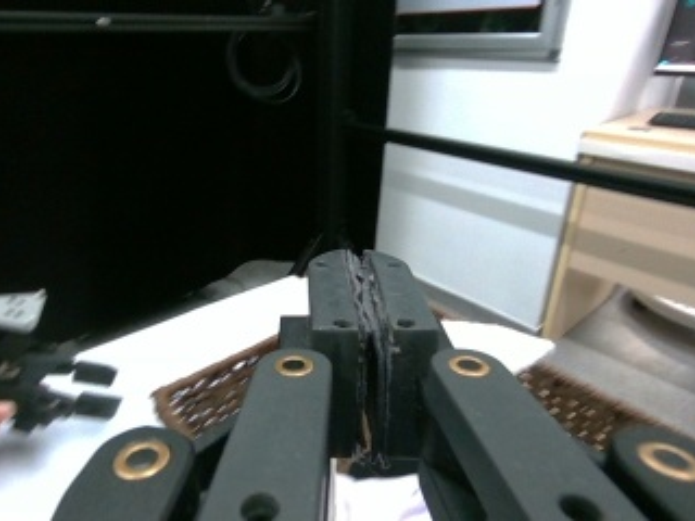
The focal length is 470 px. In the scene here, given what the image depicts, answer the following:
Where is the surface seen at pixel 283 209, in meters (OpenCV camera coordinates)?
(-0.219, -0.173, 1.592)

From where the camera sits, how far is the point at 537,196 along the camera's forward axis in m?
1.483

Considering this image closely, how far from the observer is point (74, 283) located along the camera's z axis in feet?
3.756

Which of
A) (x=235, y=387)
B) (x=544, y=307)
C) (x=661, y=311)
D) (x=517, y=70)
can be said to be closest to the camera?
(x=235, y=387)

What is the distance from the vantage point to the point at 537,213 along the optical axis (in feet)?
4.923

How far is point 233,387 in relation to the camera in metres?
0.388

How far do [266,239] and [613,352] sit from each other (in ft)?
4.012

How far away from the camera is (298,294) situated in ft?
2.374

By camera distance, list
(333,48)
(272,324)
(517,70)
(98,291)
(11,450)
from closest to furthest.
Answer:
(11,450) → (272,324) → (333,48) → (98,291) → (517,70)

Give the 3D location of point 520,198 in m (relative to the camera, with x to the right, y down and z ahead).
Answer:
(0.538, -0.194, 1.518)

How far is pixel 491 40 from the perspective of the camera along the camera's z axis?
4.693 ft

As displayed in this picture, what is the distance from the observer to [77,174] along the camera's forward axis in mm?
1076

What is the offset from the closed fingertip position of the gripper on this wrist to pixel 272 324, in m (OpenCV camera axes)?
(-0.104, 0.081, 0.529)

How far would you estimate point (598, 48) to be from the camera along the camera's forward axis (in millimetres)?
1295

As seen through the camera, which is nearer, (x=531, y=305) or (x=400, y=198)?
(x=531, y=305)

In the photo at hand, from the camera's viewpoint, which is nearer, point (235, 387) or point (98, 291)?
point (235, 387)

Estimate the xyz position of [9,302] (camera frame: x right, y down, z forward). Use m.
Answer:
(-0.291, 0.037, 0.385)

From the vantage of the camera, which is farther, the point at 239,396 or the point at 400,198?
the point at 400,198

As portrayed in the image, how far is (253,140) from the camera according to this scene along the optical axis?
143.1 centimetres

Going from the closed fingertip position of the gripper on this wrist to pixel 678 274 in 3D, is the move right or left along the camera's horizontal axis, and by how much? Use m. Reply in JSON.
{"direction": "right", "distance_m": 0.891}

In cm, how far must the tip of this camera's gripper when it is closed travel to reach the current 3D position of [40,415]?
38.7

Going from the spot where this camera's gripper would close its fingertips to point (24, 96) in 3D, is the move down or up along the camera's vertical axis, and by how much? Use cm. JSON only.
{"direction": "up", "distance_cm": 35.3}

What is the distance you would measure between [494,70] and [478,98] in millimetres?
94

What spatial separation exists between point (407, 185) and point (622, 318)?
0.940m

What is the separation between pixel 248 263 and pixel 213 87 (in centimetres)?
57.4

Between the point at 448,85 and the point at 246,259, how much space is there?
2.918 ft

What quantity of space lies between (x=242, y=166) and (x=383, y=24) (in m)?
0.568
